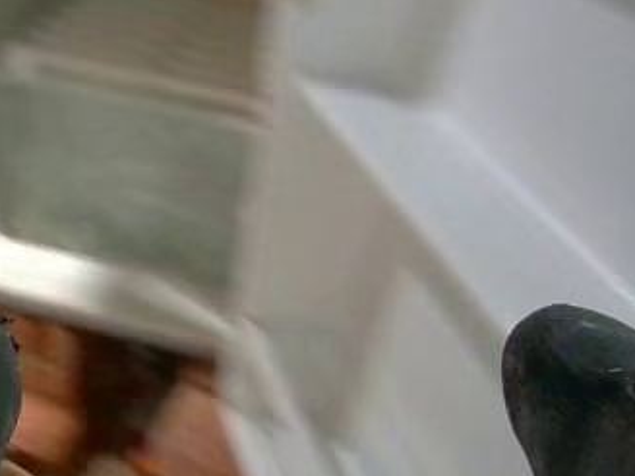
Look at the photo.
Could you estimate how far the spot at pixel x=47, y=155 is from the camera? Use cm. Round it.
84 centimeters.

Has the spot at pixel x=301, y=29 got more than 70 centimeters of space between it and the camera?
no

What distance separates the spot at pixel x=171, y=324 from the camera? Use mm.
I'd estimate 845 millimeters.

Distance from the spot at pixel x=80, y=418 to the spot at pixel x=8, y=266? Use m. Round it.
approx 0.21 meters

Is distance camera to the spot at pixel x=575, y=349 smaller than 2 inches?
no

